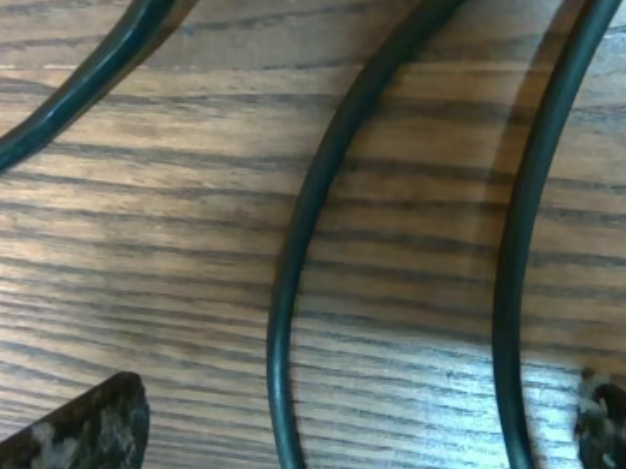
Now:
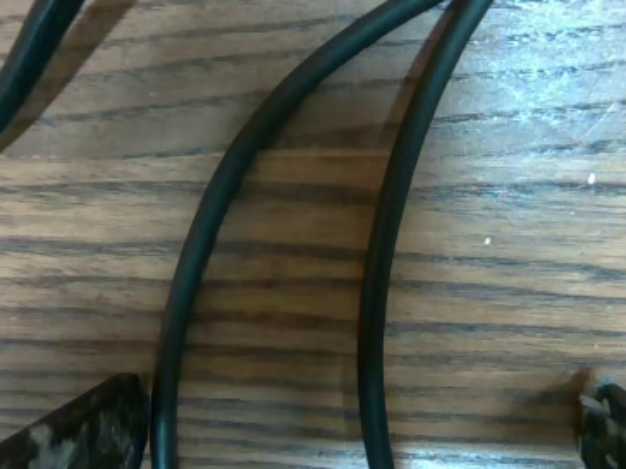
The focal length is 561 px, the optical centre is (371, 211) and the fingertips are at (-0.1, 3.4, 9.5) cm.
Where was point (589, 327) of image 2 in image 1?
out of view
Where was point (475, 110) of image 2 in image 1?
out of view
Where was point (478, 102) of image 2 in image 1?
out of view
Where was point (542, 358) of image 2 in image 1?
out of view
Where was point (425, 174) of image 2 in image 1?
[588, 92]
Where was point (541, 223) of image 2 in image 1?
out of view
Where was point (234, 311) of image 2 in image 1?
[371, 231]
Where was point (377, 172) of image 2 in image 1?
[534, 89]
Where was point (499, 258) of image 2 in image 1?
out of view
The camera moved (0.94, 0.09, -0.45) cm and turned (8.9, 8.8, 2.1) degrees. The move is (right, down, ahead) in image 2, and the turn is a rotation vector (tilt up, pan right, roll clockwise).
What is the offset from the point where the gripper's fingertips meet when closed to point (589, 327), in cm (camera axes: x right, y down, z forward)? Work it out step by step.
Same point in image 1: out of view, so can't triangulate
Depth: about 9.4 cm
Right of the camera = (x - centre x) * depth / focal length = (589 - 371) * 9.4 / 561 = 3.7 cm
Down from the camera = (y - centre y) * depth / focal length = (327 - 211) * 9.4 / 561 = 1.9 cm
From the fingertips = (right, down, depth) - fingertips = (3.7, 1.9, 9.4) - (-0.1, 3.4, 9.5) = (3.8, -1.5, -0.1) cm
Between the fingers? maybe
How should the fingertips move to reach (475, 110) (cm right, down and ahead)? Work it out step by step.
Same point in image 1: out of view, so can't triangulate
Depth: about 8.9 cm
Right of the camera = (x - centre x) * depth / focal length = (475 - 371) * 8.9 / 561 = 1.6 cm
Down from the camera = (y - centre y) * depth / focal length = (110 - 211) * 8.9 / 561 = -1.6 cm
From the fingertips = (right, down, depth) - fingertips = (1.6, -1.6, 8.9) - (-0.1, 3.4, 9.5) = (1.7, -5.0, -0.6) cm
Between the fingers? no
